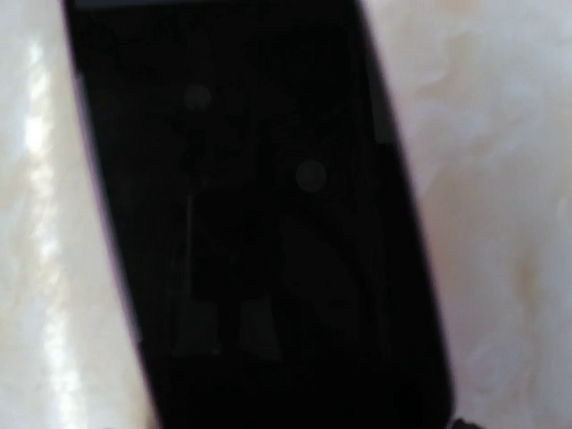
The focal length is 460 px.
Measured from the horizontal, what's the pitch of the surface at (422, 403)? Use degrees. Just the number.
8
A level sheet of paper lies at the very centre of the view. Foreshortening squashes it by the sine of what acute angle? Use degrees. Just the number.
83
